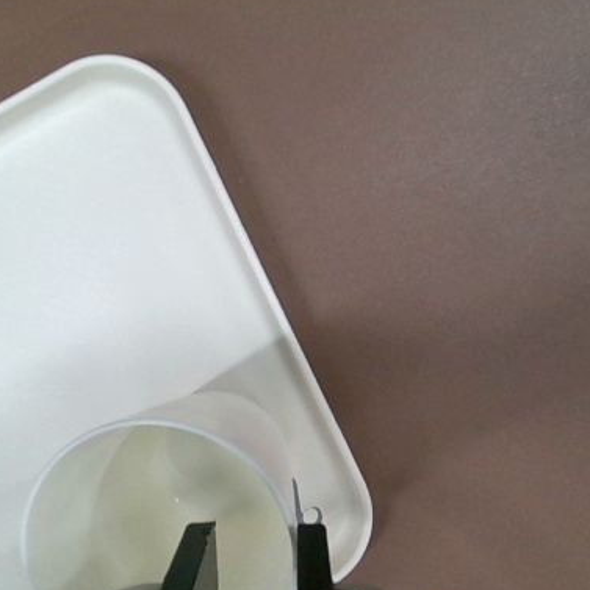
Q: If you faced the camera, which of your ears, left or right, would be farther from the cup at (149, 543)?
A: Left.
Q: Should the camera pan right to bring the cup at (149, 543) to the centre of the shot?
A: No.
